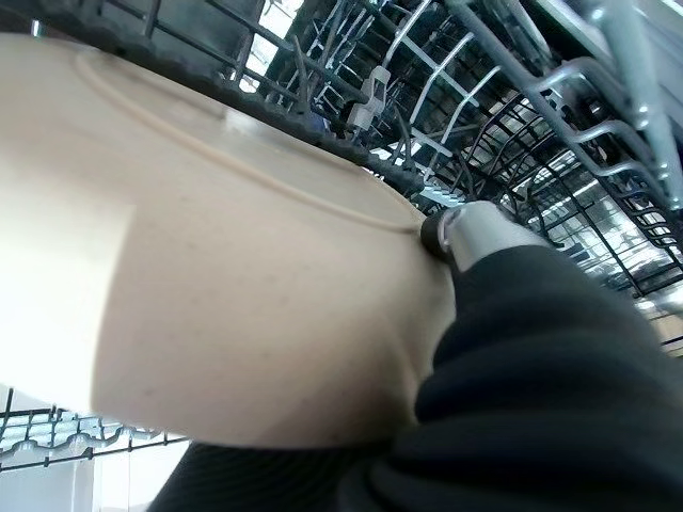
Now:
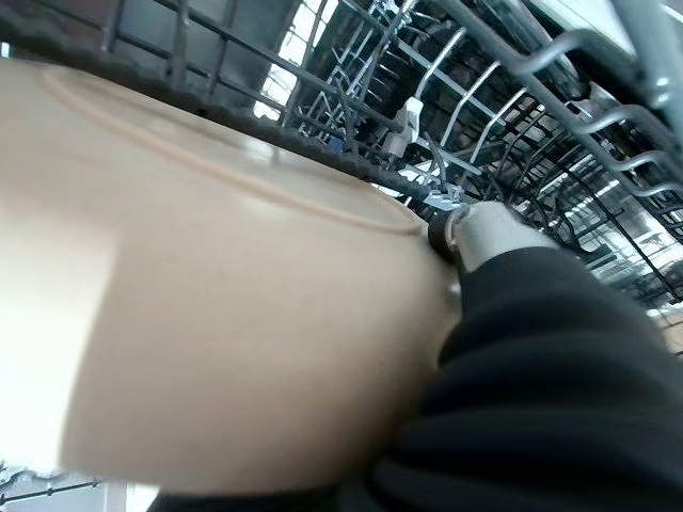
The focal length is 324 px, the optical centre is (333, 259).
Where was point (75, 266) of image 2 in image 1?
out of view
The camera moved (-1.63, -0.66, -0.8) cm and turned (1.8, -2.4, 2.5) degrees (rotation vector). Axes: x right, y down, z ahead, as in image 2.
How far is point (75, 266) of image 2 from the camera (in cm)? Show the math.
Match in image 1: out of view, so can't triangulate
Depth ≈ 5.3 cm
